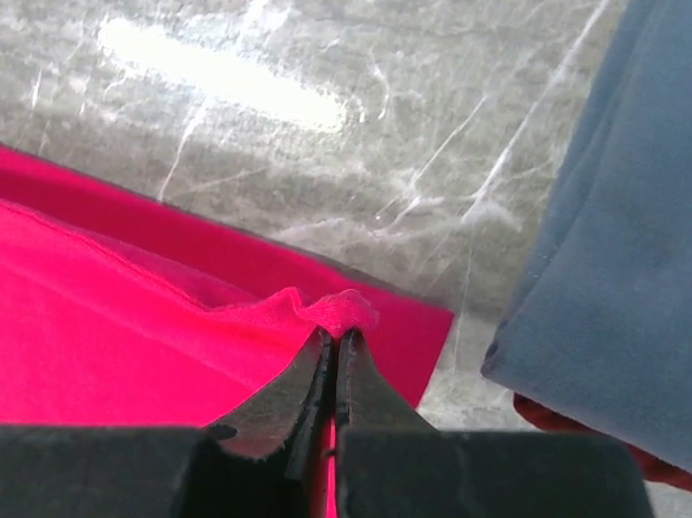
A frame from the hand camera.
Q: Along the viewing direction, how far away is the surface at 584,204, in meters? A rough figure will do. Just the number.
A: 0.14
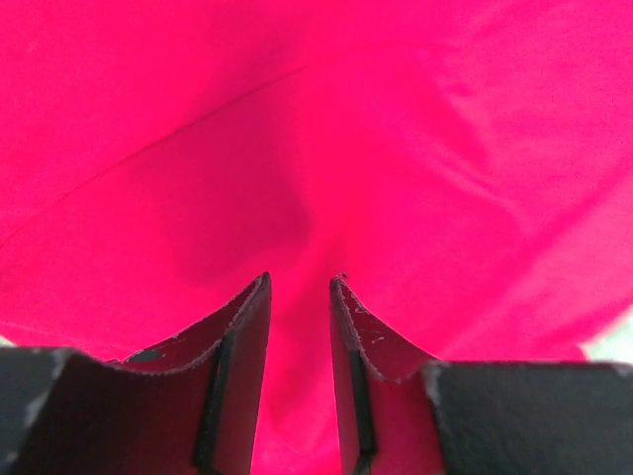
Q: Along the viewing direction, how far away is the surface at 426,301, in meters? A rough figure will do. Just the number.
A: 0.22
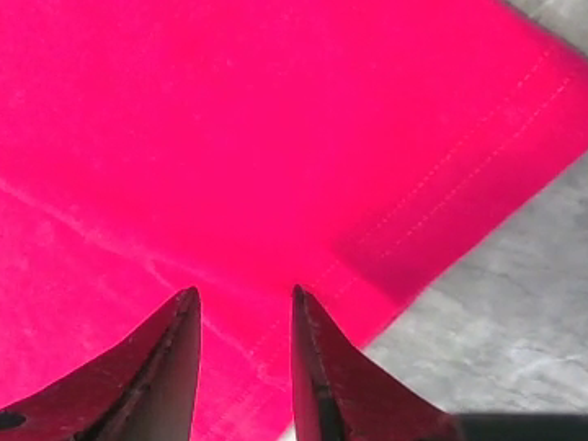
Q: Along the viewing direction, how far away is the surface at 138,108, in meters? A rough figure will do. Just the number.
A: 0.17
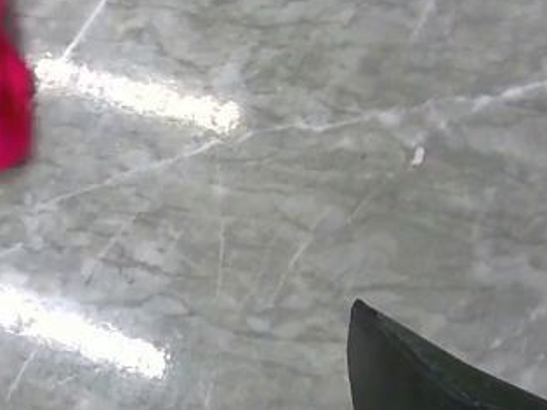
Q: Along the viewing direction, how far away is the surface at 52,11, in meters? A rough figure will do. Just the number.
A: 0.31
